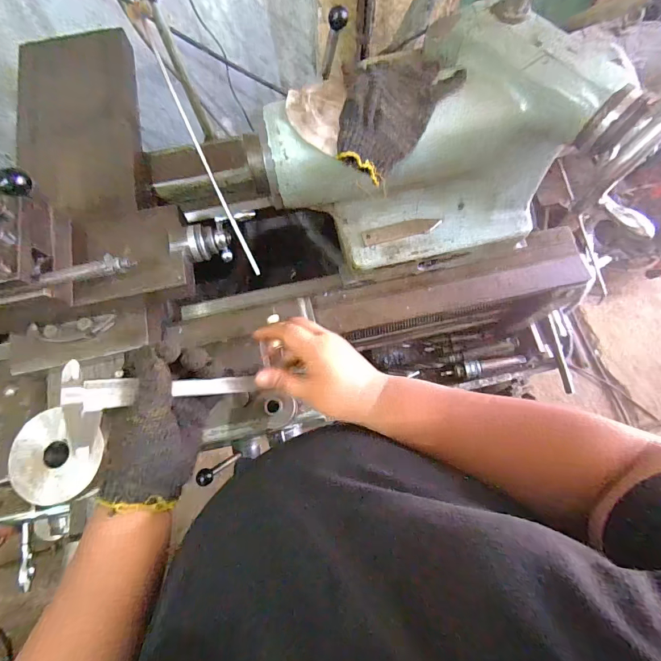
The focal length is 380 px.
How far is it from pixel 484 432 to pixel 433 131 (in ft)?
1.24

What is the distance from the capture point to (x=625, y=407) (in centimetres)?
136.8

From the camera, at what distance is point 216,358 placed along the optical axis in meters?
0.53

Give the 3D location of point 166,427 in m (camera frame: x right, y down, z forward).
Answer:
(-0.153, 0.091, 0.356)

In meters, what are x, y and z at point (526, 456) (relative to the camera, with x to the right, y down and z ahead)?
(0.162, 0.105, 0.318)

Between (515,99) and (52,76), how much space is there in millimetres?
797

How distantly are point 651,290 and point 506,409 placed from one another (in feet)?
5.17

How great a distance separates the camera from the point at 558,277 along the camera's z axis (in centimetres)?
69.9

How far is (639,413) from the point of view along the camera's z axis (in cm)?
136.7

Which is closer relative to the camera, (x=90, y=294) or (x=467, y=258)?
(x=90, y=294)

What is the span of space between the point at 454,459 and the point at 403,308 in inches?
15.00

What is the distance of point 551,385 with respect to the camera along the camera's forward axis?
4.620 feet

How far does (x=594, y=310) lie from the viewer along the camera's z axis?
145.7cm

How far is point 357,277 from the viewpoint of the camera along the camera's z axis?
0.68m

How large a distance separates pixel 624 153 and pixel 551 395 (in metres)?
1.20

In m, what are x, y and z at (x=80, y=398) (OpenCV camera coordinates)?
(-0.223, 0.060, 0.337)

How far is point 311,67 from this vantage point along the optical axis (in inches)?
41.71

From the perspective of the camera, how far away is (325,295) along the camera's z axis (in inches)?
27.68

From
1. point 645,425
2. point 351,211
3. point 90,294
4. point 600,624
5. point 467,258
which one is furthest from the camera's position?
point 645,425

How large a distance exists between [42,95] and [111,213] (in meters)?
0.26

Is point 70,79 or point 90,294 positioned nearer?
point 90,294

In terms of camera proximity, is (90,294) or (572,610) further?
(90,294)

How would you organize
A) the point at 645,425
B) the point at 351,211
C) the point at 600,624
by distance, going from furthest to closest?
the point at 645,425, the point at 351,211, the point at 600,624
